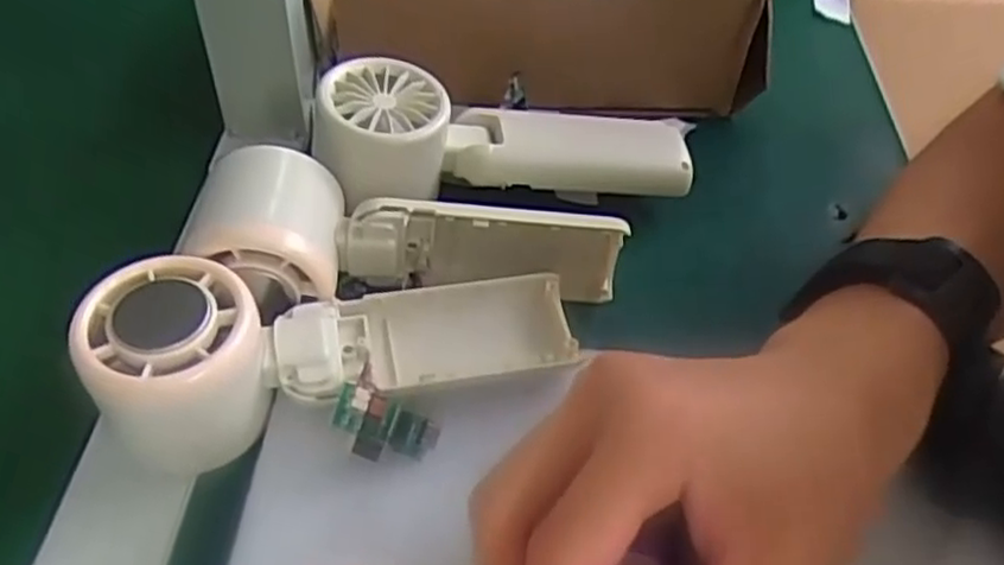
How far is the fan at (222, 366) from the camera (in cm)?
28.9
